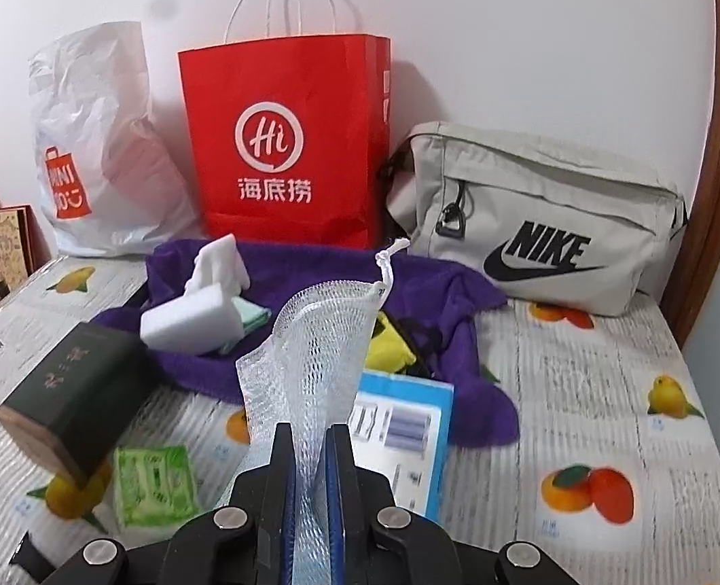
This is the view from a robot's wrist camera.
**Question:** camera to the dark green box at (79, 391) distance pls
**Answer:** Approx. 24.7 cm.

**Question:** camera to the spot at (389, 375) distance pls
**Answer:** Approx. 27.9 cm.

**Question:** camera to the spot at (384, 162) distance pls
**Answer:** Approx. 51.6 cm.

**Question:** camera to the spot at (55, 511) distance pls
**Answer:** Approx. 21.8 cm.

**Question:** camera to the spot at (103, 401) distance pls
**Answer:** Approx. 26.3 cm.

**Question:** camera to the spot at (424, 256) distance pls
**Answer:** Approx. 48.1 cm.

